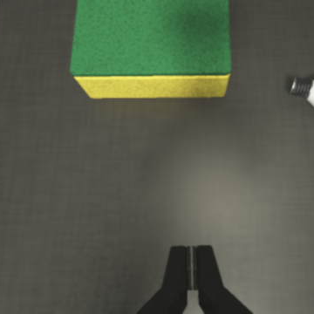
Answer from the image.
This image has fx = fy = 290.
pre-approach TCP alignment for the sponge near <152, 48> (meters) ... left: 0.026 and up: 0.096
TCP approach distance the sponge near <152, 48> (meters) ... 0.101
